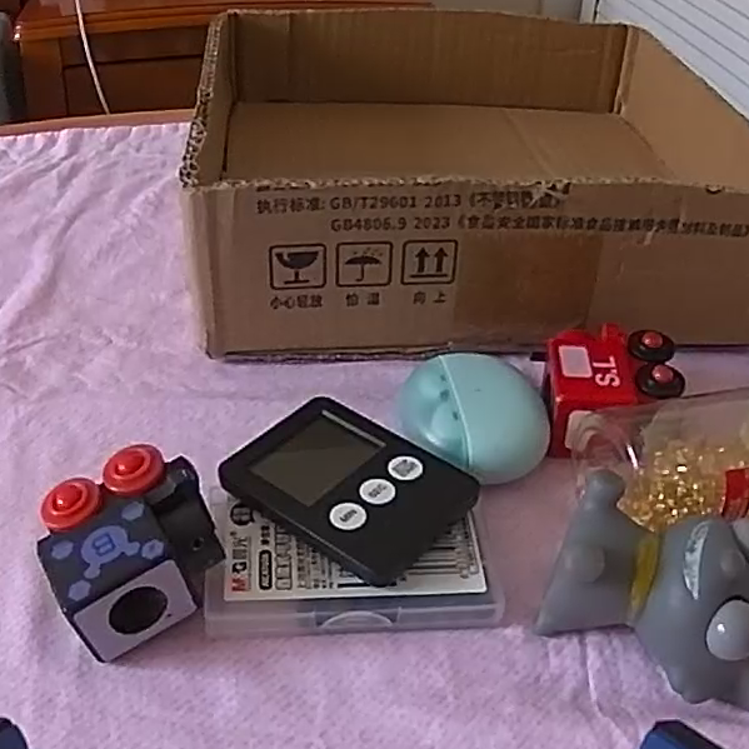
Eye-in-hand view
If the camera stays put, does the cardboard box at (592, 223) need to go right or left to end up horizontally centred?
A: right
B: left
B
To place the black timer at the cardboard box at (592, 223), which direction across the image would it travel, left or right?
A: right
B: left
A
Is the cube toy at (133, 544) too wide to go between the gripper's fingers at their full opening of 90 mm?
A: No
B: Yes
A
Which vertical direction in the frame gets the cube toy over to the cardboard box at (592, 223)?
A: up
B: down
A
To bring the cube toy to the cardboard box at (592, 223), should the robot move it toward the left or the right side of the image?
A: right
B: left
A
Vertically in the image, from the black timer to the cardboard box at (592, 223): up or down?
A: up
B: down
A
